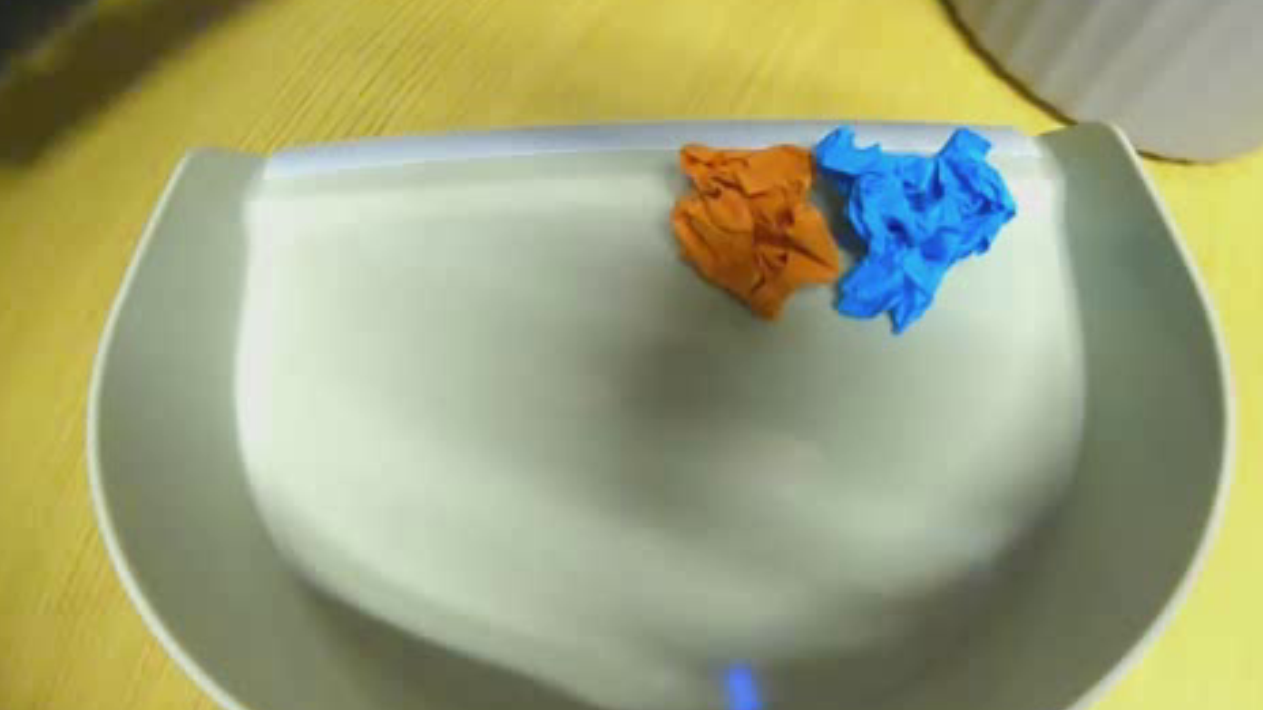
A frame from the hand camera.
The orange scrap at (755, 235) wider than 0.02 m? yes
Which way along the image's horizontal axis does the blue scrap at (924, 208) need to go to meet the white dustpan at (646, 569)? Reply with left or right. left
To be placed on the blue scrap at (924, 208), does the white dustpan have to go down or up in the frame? up
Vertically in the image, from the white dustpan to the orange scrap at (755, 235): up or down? up
